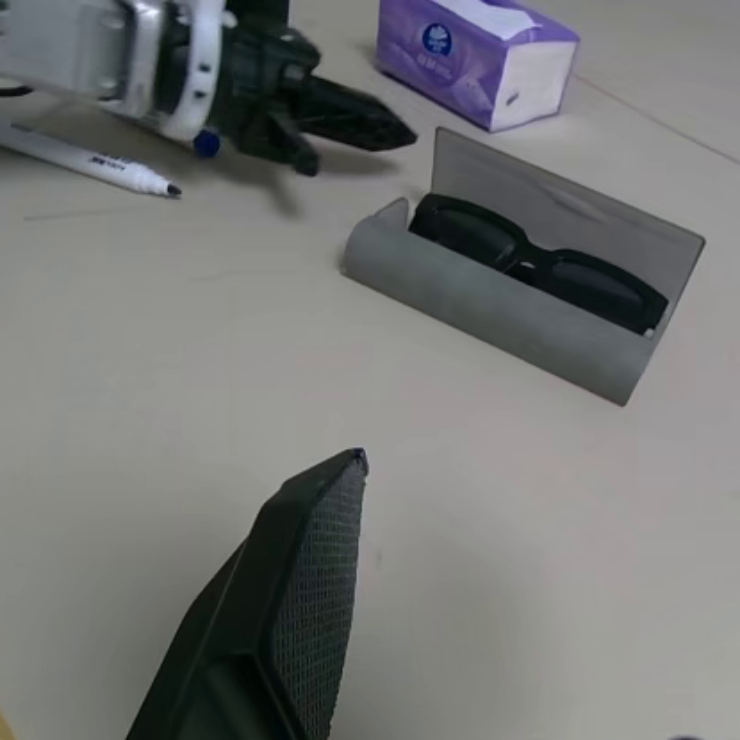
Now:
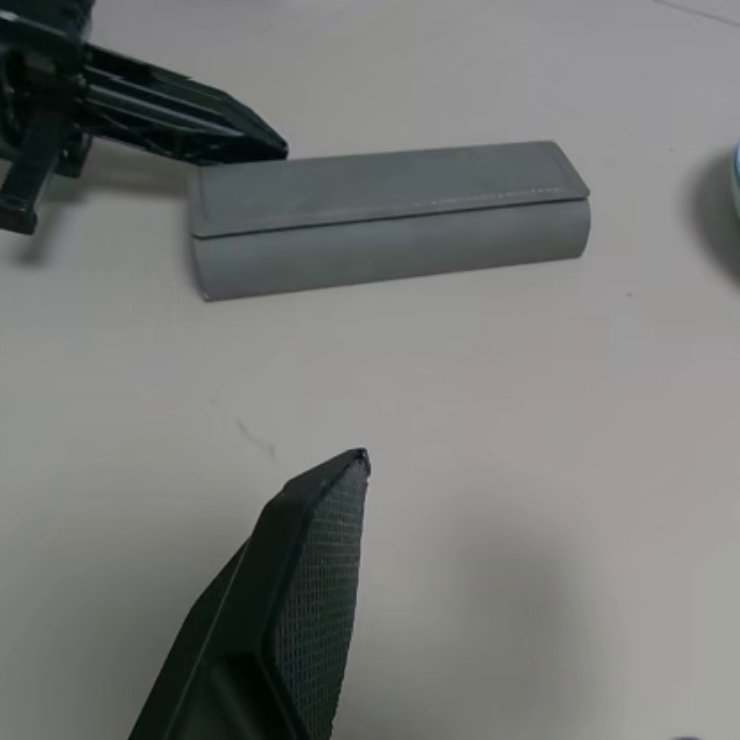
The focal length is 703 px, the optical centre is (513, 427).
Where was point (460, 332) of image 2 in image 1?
[568, 485]
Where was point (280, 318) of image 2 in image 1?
[413, 426]
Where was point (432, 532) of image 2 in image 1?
[493, 674]
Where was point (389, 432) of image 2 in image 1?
[480, 564]
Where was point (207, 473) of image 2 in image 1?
hidden
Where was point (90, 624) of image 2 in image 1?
hidden
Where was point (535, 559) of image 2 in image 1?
[581, 732]
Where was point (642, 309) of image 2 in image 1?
out of view
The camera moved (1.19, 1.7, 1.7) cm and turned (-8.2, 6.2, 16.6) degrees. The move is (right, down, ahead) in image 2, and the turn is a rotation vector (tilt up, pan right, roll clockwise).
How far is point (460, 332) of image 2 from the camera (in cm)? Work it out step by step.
Match in image 1: (568, 485)
Lens distortion: small
Without the rotation = (568, 485) rotated by (8.2, -6.2, -16.6) degrees = (492, 378)
Disparity in y = 378 - 332 = 46 px
Pixels from centre = 378 - 427 = -49 px
Depth = (focal length · move down - pixels from centre · move ahead) / disparity = (703 · 1.7 - (-49) · 1.7) / 46 = (1195.1 - (-83.3)) / 46 = 1278.4 / 46 = 27.8 cm
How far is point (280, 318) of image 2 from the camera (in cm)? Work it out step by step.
Match in image 1: (413, 426)
Lens distortion: small
Without the rotation = (413, 426) rotated by (8.2, -6.2, -16.6) degrees = (323, 366)
Disparity in y = 366 - 318 = 48 px
Pixels from centre = 366 - 427 = -61 px
Depth = (focal length · move down - pixels from centre · move ahead) / disparity = (703 · 1.7 - (-61) · 1.7) / 48 = (1195.1 - (-103.7)) / 48 = 1298.8 / 48 = 27.1 cm
